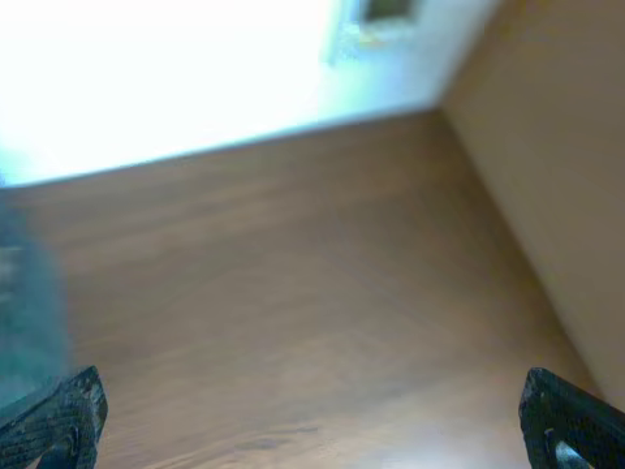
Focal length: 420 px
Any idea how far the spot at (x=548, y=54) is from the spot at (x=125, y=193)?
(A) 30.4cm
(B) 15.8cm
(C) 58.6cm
C
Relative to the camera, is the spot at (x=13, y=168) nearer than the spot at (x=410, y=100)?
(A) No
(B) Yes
B
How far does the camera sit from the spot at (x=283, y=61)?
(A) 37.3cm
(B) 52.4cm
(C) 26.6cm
B
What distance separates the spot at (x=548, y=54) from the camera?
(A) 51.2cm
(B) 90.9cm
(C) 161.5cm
A
